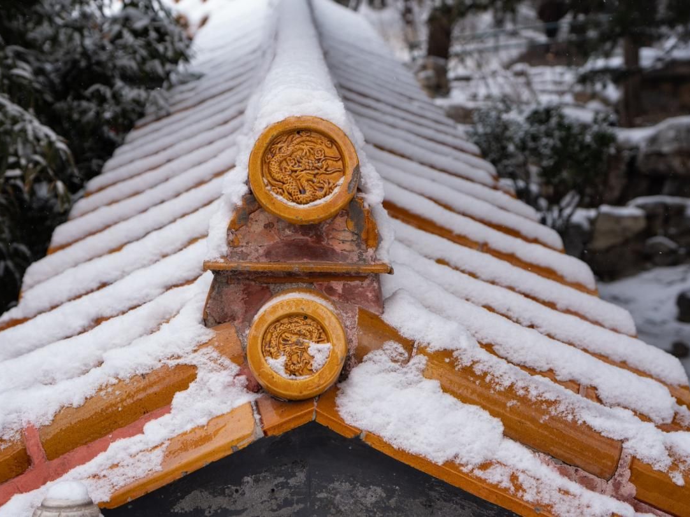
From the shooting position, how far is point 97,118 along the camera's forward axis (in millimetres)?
3991

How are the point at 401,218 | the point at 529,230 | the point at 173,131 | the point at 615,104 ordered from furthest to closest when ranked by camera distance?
the point at 615,104 → the point at 173,131 → the point at 529,230 → the point at 401,218

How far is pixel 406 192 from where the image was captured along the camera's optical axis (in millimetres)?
2252

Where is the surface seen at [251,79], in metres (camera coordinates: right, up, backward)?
(-0.54, 1.02, -3.47)

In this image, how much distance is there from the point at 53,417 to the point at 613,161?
1109cm

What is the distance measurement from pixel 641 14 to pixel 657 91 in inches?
153

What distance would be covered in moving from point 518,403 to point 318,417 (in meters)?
0.37

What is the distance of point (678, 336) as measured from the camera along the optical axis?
8709 mm

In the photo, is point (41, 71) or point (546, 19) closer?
point (41, 71)

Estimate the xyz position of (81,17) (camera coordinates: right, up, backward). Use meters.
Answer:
(-1.77, 1.62, -4.05)

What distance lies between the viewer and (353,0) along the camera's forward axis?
15.2 metres

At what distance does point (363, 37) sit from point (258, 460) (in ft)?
17.5

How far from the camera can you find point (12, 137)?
9.15 feet

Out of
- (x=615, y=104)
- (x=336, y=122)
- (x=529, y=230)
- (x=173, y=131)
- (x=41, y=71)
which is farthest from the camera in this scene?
(x=615, y=104)

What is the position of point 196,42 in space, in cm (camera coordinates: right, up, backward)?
(-139, 202, -568)

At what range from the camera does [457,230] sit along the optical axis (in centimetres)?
221

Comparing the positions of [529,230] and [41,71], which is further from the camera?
[41,71]

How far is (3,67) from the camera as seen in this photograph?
10.3 ft

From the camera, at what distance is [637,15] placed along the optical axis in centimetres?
916

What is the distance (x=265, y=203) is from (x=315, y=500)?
2.07 feet

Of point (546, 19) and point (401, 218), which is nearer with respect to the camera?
point (401, 218)

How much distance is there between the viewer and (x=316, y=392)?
1045 mm

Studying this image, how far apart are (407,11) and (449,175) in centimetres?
1407
